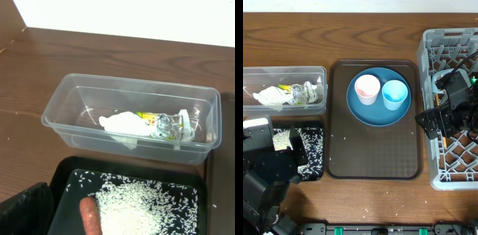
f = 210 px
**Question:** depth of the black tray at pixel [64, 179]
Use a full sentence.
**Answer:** Seen from the camera, the black tray at pixel [64, 179] lies at a depth of 419 millimetres.

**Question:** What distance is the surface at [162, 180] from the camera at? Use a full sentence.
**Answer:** The camera sees the surface at [162, 180] at a depth of 391 millimetres.

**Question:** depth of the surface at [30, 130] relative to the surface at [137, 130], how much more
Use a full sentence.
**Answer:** In this image, the surface at [30, 130] is behind the surface at [137, 130] by roughly 88 millimetres.

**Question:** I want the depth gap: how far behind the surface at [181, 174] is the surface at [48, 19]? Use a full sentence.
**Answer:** Relative to the surface at [181, 174], the surface at [48, 19] is further back by 359 millimetres.

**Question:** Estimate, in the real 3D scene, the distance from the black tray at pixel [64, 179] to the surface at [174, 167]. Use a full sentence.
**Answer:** distance from the black tray at pixel [64, 179] to the surface at [174, 167] is roughly 212 millimetres

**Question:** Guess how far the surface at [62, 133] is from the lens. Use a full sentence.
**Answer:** Seen from the camera, the surface at [62, 133] lies at a depth of 409 millimetres.

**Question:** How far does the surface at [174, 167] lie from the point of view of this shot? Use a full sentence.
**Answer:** The range from the camera to the surface at [174, 167] is 406 millimetres.

